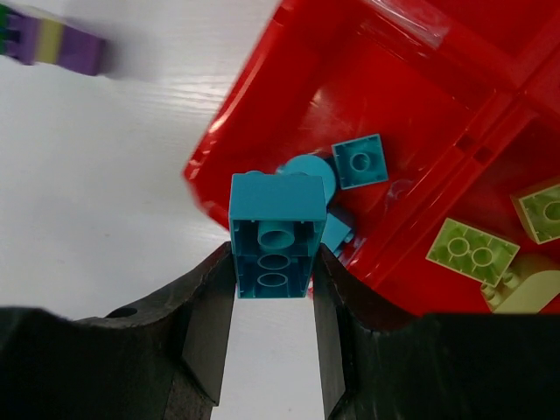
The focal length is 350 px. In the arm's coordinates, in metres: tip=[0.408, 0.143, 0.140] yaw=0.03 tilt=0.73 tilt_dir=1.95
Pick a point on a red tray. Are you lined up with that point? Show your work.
Red tray: at (486, 117)
Going straight down, the gripper lands at: (274, 250)
Gap right in the picture ≈ 0.087 m
Gap up in the picture ≈ 0.057 m
Picture right, in the arm's axes = (cos(yaw), sin(yaw)) = (cos(0.03), sin(0.03)) = (1.000, 0.030)
Picture up, in the arm's axes = (-sin(yaw), cos(yaw)) = (-0.030, 1.000)
Move = gap right × picture right + gap up × picture up = 0.087 × (1.000, 0.030) + 0.057 × (-0.030, 1.000) = (0.085, 0.060) m
Goal = tip + move = (0.408, 0.143) + (0.085, 0.060) = (0.493, 0.203) m
Length of the move = √(0.085² + 0.060²) = 0.104 m
Lined up (within 0.02 m)? 0.104 ≥ 0.02, so no
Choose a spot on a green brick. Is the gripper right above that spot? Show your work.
Green brick: at (464, 248)
Going straight down, the gripper lands at: (274, 250)
Gap right in the picture ≈ 0.094 m
Gap up in the picture ≈ -0.023 m
Picture right, in the arm's axes = (cos(yaw), sin(yaw)) = (cos(0.03), sin(0.03)) = (1.000, 0.030)
Picture up, in the arm's axes = (-sin(yaw), cos(yaw)) = (-0.030, 1.000)
Move = gap right × picture right + gap up × picture up = 0.094 × (1.000, 0.030) + (-0.023) × (-0.030, 1.000) = (0.095, -0.020) m
Goal = tip + move = (0.408, 0.143) + (0.095, -0.020) = (0.503, 0.123) m
Length of the move = √(0.095² + (-0.020)²) = 0.097 m
Lined up (within 0.02 m)? 0.097 ≥ 0.02, so no
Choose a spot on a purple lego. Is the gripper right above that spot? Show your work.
Purple lego: at (80, 47)
Going straight down, the gripper lands at: (274, 250)
Gap right in the picture ≈ -0.190 m
Gap up in the picture ≈ 0.118 m
Picture right, in the arm's axes = (cos(yaw), sin(yaw)) = (cos(0.03), sin(0.03)) = (1.000, 0.030)
Picture up, in the arm's axes = (-sin(yaw), cos(yaw)) = (-0.030, 1.000)
Move = gap right × picture right + gap up × picture up = -0.190 × (1.000, 0.030) + 0.118 × (-0.030, 1.000) = (-0.194, 0.112) m
Goal = tip + move = (0.408, 0.143) + (-0.194, 0.112) = (0.214, 0.255) m
Length of the move = √((-0.194)² + 0.112²) = 0.224 m
Lined up (within 0.02 m)? 0.224 ≥ 0.02, so no
